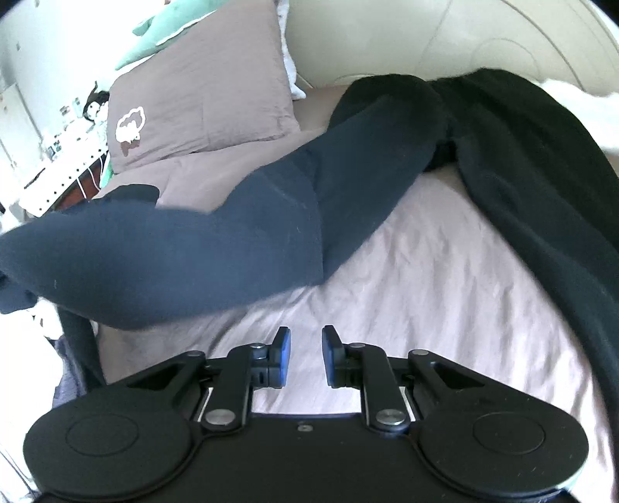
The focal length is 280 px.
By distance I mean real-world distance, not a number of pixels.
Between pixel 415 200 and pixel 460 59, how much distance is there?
48.6 centimetres

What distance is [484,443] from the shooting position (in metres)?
0.04

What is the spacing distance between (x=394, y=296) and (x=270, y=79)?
0.46 metres

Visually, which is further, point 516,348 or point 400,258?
point 400,258

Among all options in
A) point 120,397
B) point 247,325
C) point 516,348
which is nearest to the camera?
point 120,397

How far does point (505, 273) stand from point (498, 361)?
0.09m

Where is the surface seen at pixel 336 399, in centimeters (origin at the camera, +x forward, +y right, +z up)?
(20.4, 2.6, -10.5)

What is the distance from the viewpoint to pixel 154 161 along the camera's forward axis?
596 millimetres

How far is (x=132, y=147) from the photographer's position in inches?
23.34

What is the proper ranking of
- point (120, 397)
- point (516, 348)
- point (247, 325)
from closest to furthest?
1. point (120, 397)
2. point (516, 348)
3. point (247, 325)

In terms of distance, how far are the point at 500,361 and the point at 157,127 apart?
72.0 centimetres

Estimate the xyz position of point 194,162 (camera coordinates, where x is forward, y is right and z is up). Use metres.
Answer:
(0.538, -0.216, 0.199)

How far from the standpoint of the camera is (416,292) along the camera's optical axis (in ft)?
0.80

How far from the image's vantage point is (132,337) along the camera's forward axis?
0.28 metres

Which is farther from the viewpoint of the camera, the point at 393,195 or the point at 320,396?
the point at 393,195

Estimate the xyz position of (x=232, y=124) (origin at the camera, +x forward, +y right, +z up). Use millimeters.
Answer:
(522, -137, 272)

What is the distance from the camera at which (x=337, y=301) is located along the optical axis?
26.4 centimetres

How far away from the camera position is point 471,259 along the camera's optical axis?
247 mm

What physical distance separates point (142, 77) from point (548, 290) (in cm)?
84.7

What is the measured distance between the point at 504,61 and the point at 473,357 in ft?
2.20

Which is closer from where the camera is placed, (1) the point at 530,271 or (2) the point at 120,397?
(2) the point at 120,397

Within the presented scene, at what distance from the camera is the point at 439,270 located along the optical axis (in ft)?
0.82

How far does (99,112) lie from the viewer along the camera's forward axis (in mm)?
910
